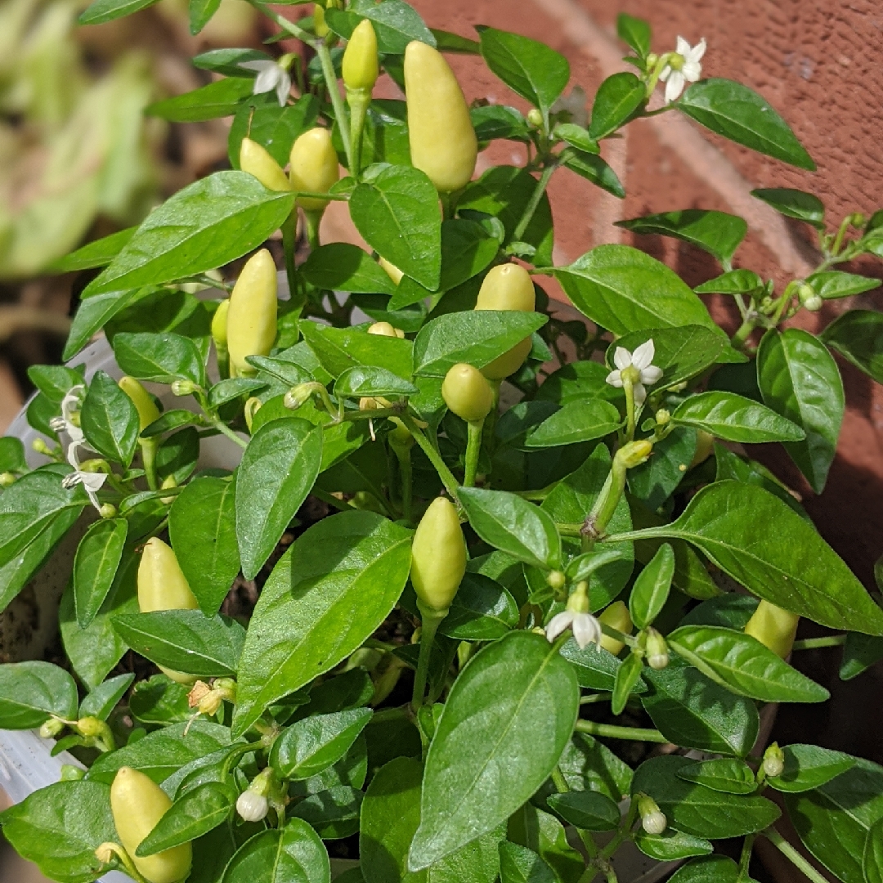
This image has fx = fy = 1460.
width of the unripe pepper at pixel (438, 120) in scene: 1.3 cm
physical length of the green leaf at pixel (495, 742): 4.4 cm
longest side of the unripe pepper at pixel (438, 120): 3.3 cm
